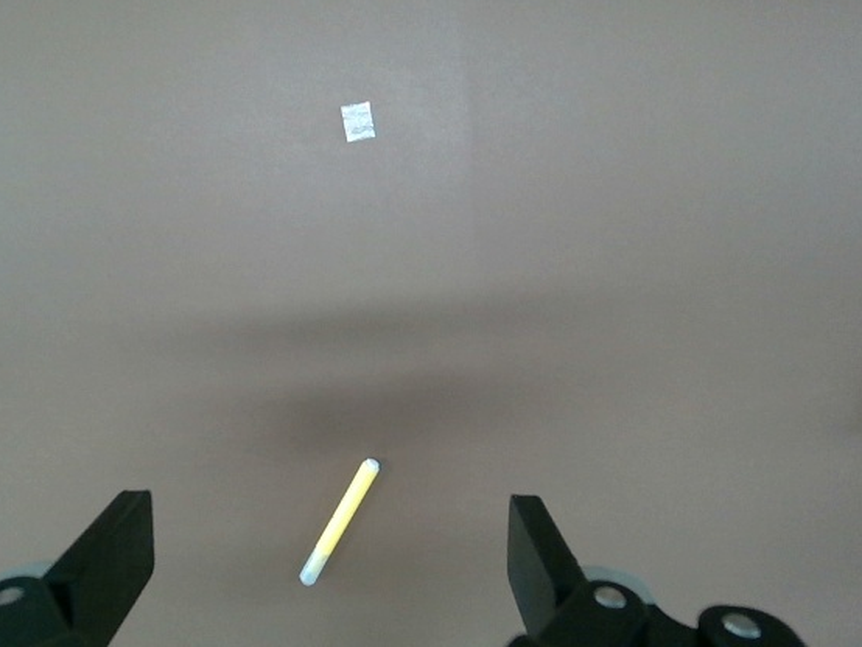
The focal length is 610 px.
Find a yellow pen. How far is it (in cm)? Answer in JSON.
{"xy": [338, 521], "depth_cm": 53.4}
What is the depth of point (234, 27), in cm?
49.0
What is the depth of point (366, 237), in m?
0.513
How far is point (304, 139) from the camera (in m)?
0.502
